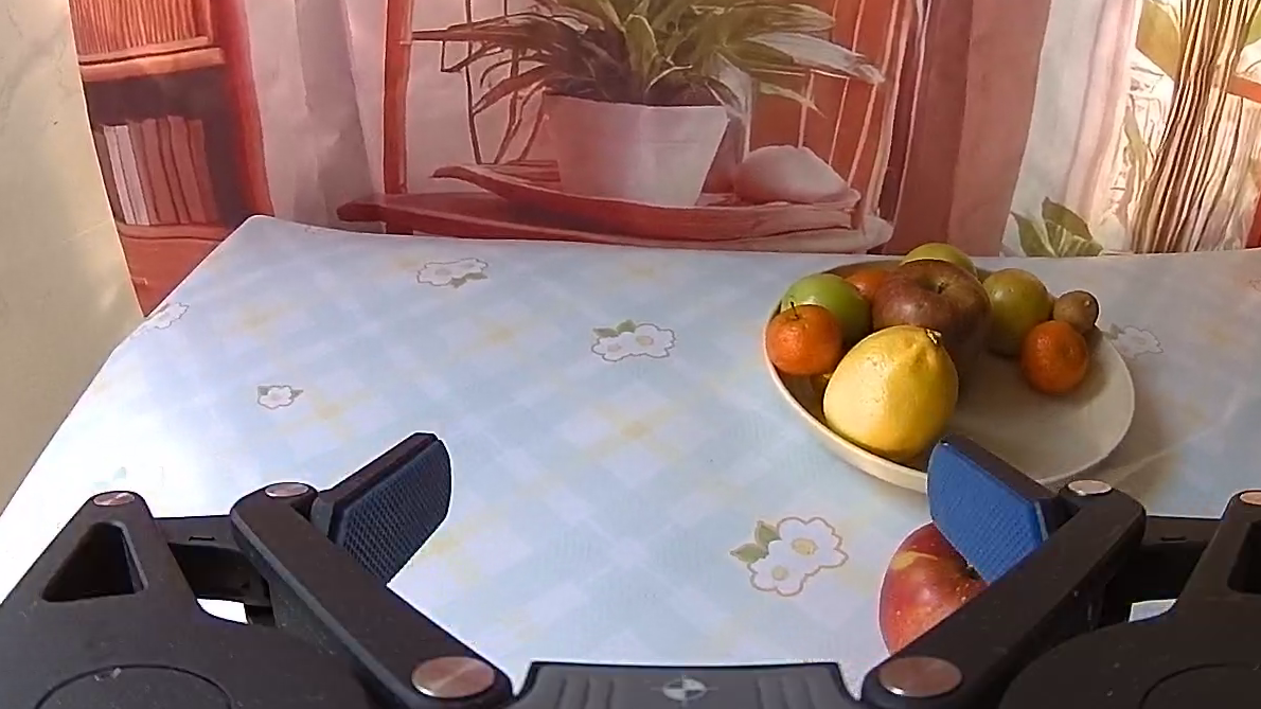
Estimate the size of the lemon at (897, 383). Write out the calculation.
Actual size: about 5.5 cm
Opposite edges: (863, 447), (926, 330)
Size in pixels = sqrt((926 - 863)^2 + (447 - 330)^2) = 133 px
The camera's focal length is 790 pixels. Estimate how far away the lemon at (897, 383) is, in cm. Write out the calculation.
Distance = focal length * actual size / size in pixels = 790 * 5.5 / 133 = 32.7 cm
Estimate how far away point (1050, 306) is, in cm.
40.8
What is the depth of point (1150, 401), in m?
0.387
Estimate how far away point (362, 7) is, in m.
0.554
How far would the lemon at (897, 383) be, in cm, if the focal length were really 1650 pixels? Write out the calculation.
Distance = focal length * actual size / size in pixels = 1650 * 5.5 / 133 = 68.2 cm
